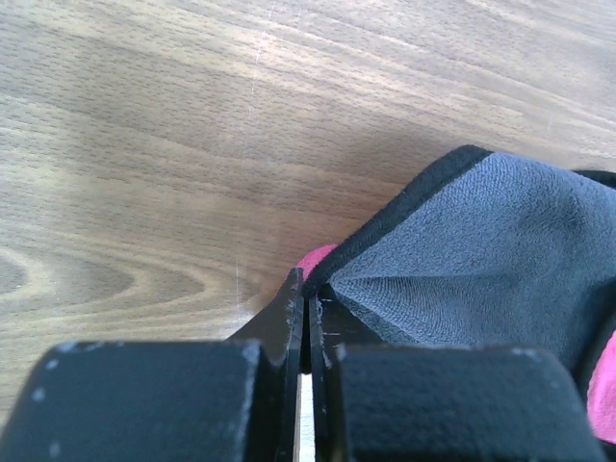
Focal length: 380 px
**Question:** How far does the camera sit from the spot at [312, 173]?
**Answer:** 6.7 inches

**Question:** How far does the camera sit from the spot at [269, 22]?
**Answer:** 6.2 inches

**Question:** How far does the camera sit from the spot at [119, 64]?
**Answer:** 5.5 inches

**Question:** How far does the camera sit from the spot at [397, 167]?
**Answer:** 7.3 inches

